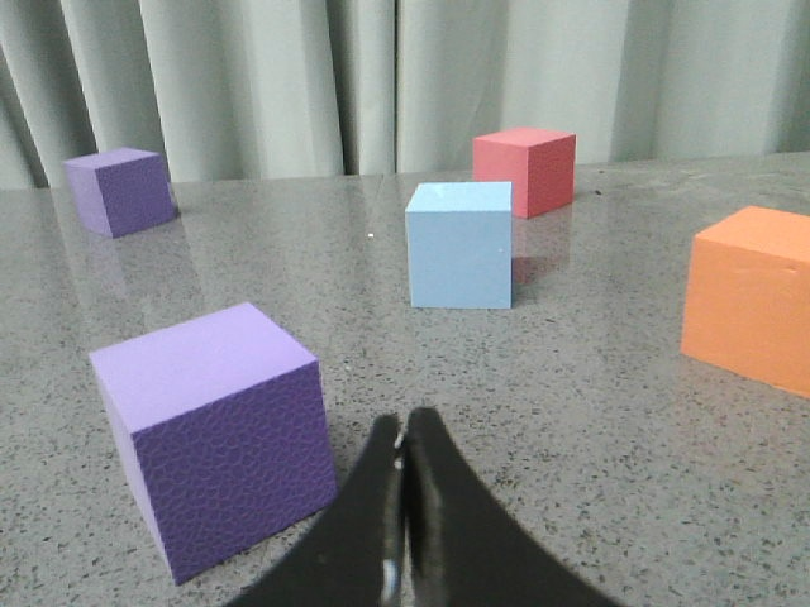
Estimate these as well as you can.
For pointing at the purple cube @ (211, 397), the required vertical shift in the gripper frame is down.
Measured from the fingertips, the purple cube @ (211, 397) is 9.7 centimeters away.
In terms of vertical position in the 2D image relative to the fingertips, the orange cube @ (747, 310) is further up.
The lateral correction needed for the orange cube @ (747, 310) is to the right.
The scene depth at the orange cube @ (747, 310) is 27.8 centimeters.
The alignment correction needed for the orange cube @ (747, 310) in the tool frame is 14.9 centimeters right and 3.6 centimeters down.
